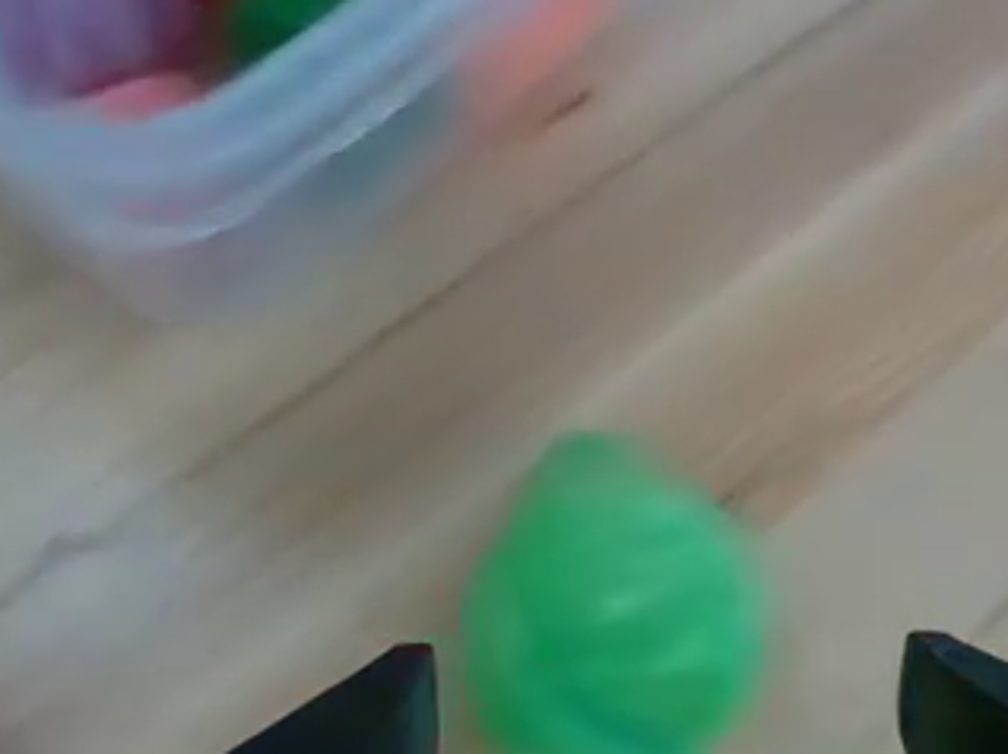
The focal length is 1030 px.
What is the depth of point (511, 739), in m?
0.16
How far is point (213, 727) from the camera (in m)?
0.17
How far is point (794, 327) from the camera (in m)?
0.22
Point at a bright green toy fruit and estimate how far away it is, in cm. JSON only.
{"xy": [613, 613], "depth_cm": 15.1}
